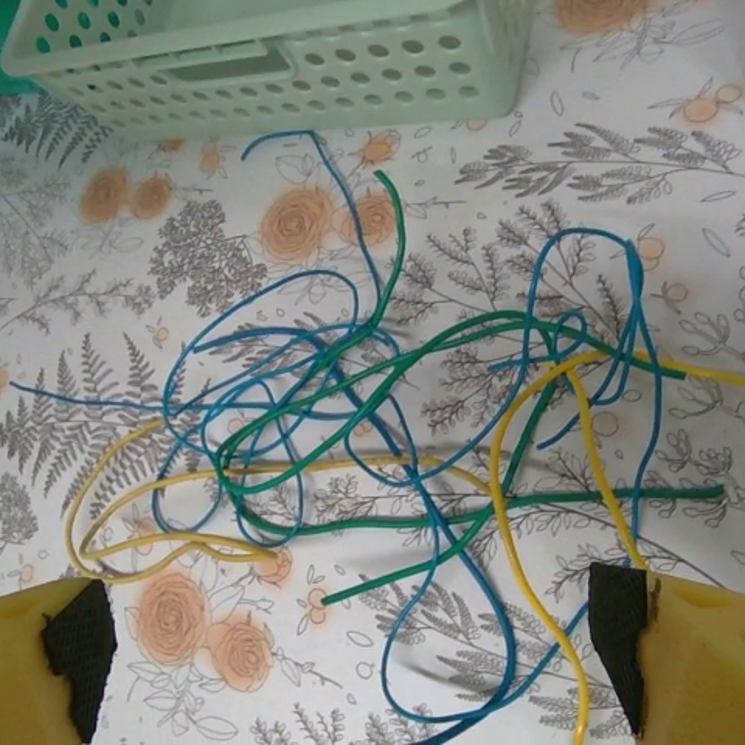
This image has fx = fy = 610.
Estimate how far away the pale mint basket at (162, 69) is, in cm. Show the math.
Physical span ≈ 24.8 cm
Edges: (5, 70), (520, 70)
Span in pixels = 520 - 5 = 515 px
Distance from the camera = focal length * physical span / span in pixels = 610 * 24.8 / 515 = 29.4 cm
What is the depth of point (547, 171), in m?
0.254
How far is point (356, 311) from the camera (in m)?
0.260
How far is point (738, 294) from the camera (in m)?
0.211
